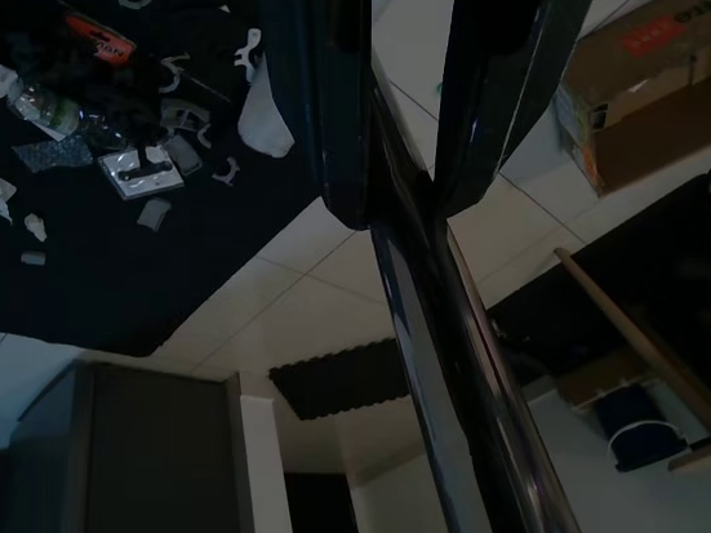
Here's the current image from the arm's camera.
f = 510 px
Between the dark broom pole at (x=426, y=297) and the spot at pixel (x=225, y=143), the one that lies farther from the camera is the spot at pixel (x=225, y=143).
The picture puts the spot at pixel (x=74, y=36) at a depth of 69 cm.
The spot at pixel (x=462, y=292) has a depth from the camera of 9 cm.
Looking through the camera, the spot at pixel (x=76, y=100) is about 74 cm away.
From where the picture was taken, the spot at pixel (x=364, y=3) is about 6 cm away.
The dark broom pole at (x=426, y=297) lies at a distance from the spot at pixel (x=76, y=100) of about 81 cm.
